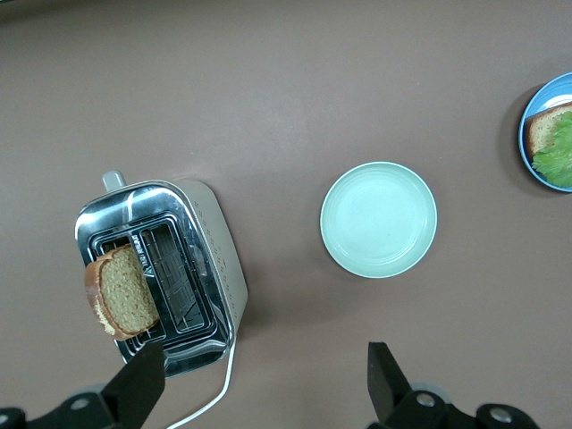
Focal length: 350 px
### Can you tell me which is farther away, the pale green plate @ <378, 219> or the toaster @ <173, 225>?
the pale green plate

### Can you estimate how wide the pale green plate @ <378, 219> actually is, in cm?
about 19.9 centimetres

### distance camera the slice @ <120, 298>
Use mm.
about 403 millimetres

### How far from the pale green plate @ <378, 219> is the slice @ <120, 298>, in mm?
about 415 millimetres

